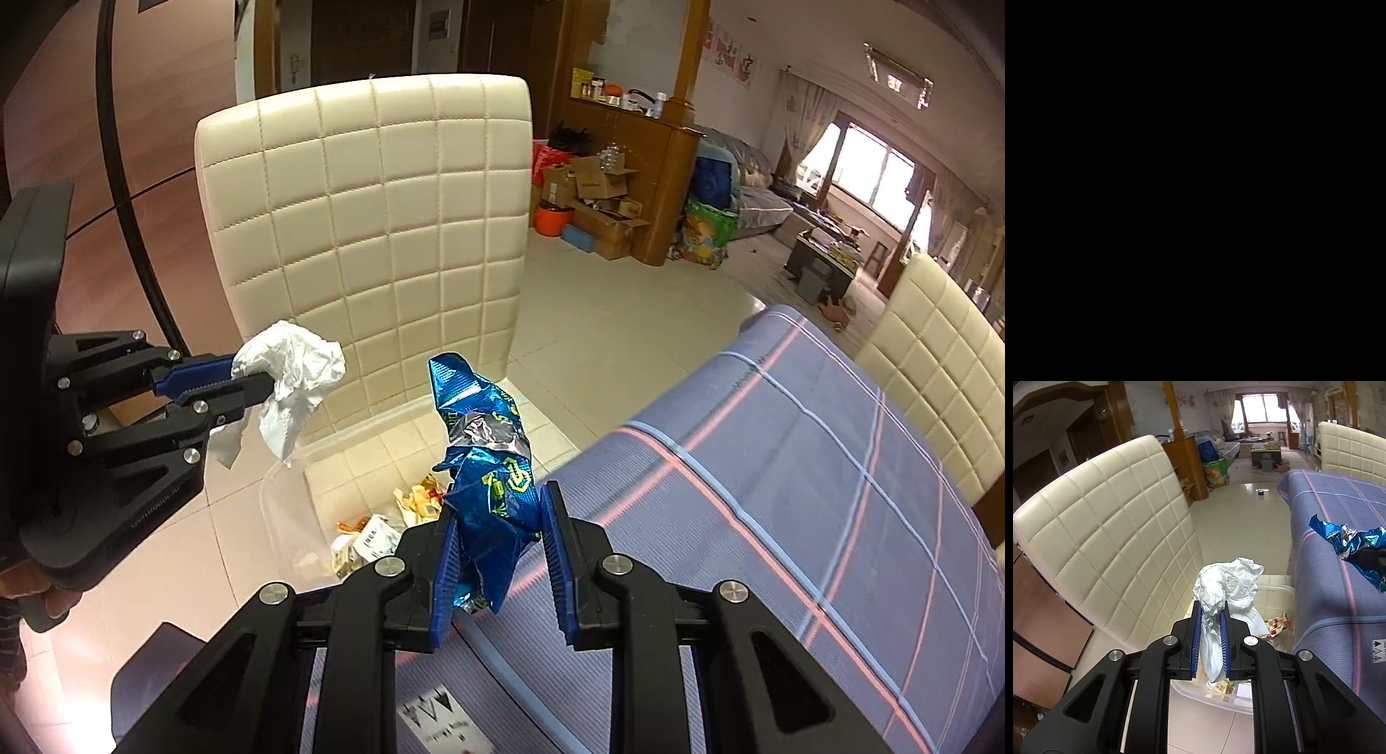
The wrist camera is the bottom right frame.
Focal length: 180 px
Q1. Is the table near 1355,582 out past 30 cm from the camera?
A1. no

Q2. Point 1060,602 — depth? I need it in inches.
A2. 35.1 in

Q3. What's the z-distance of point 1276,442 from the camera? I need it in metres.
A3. 2.532 m

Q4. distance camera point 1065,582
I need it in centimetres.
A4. 20.7 cm

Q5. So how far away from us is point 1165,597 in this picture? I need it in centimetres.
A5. 44.5 cm

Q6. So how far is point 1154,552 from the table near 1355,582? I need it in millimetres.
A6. 384 mm

